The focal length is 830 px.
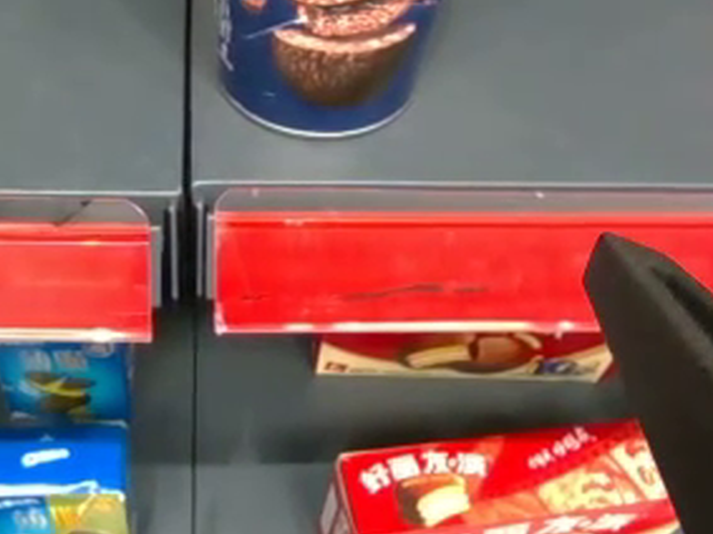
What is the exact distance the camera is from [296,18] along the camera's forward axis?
0.752 feet

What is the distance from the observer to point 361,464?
51.3cm

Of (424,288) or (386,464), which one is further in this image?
(386,464)

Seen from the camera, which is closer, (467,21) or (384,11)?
(384,11)

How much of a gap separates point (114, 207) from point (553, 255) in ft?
0.440

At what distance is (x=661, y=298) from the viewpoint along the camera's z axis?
0.115m

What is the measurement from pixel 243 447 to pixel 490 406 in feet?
0.653

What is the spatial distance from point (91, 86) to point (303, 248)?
0.093 m

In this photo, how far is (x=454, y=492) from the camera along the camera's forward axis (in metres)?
0.510

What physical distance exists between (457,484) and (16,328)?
0.335 meters

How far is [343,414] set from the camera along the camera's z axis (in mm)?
654

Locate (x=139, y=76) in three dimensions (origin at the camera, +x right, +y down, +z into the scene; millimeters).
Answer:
(-74, -65, 274)

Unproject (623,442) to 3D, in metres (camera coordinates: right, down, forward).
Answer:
(0.163, 0.109, 0.544)

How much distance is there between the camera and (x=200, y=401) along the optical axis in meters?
0.643

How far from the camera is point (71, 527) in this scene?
0.491 metres

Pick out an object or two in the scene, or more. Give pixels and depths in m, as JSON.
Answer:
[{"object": "red box", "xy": [500, 510], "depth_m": 0.510}]

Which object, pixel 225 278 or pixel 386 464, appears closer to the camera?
pixel 225 278

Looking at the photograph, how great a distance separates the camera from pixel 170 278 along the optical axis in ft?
0.828
